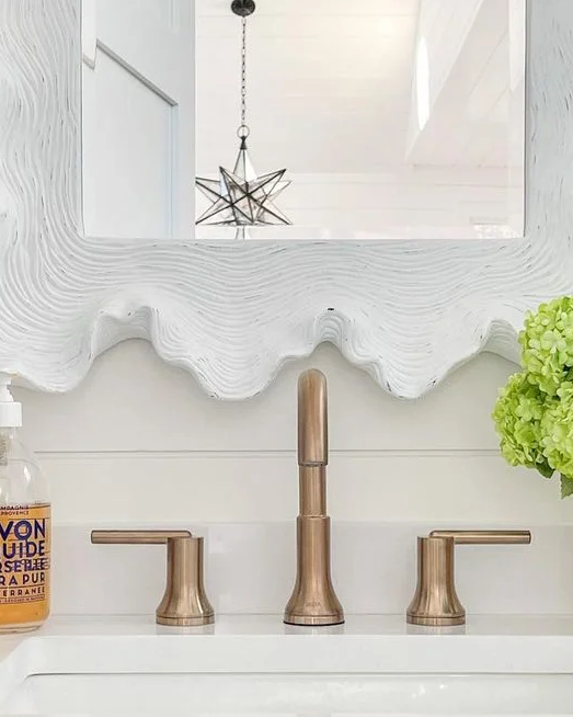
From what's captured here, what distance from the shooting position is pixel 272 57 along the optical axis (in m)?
1.33

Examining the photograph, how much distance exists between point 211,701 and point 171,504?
26 centimetres

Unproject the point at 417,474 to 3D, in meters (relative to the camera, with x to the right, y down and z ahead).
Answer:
(0.13, 0.12, 1.34)

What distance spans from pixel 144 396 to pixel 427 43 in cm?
46

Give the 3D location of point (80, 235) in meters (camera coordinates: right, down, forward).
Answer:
(-0.21, -0.12, 1.31)

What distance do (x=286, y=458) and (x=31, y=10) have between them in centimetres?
52

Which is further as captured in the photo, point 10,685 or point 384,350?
point 384,350

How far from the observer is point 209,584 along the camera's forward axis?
1320 mm

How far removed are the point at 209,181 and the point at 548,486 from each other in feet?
1.51

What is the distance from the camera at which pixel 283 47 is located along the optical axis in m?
1.33

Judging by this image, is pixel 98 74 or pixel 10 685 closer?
pixel 10 685

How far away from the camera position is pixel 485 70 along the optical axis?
52.6 inches

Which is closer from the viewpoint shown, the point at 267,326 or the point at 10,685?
the point at 10,685

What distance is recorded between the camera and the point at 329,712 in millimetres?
989

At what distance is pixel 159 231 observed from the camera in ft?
4.33

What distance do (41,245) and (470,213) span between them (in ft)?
1.42

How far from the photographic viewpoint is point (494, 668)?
116cm

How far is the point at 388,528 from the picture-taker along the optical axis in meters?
1.32

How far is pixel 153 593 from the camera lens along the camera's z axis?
51.8 inches

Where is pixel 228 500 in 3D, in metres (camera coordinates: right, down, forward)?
(-0.06, 0.14, 1.33)

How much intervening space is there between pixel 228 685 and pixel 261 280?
0.41 m
